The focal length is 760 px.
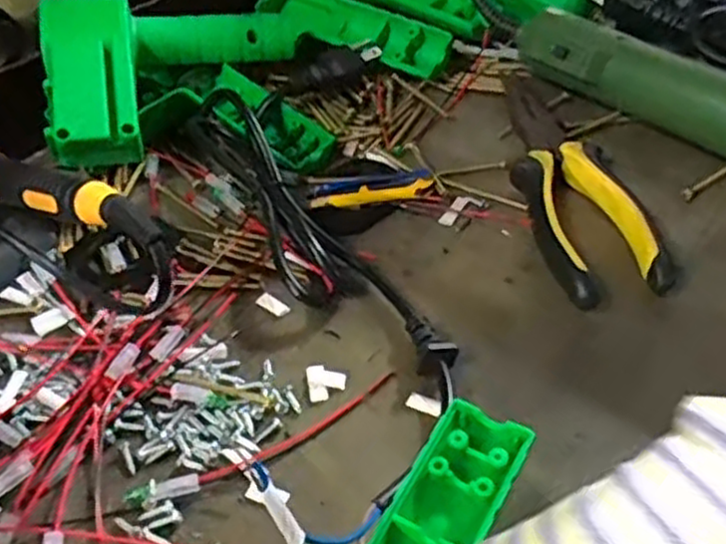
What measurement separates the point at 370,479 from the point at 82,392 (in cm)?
13.6

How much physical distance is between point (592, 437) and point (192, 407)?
17.1cm

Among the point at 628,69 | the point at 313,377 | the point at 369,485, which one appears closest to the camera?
the point at 369,485

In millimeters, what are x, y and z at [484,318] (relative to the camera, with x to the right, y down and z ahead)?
(58, 22, 360)

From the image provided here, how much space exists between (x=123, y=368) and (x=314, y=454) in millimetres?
98

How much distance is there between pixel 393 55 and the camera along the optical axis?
487mm

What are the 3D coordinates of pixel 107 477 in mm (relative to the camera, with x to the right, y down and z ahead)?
(-108, 87, 319)

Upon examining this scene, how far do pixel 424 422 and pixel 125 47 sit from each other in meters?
0.281

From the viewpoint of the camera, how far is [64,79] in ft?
1.389

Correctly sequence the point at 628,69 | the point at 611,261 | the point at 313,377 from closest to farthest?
the point at 313,377
the point at 611,261
the point at 628,69

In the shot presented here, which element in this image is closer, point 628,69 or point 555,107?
point 628,69

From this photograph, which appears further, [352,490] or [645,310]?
[645,310]

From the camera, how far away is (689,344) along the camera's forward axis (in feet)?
1.107

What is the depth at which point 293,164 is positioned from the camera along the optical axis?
433mm

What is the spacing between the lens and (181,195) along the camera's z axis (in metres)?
0.442

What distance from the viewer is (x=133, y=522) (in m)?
0.300

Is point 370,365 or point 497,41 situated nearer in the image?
point 370,365

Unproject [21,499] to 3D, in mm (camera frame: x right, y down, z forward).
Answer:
(-141, 94, 312)

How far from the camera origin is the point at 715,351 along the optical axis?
332mm

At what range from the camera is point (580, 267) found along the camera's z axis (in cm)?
34.7

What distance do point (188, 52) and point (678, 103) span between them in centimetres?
28.7

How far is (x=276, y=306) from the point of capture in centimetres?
37.3

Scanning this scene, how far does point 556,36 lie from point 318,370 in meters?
0.251
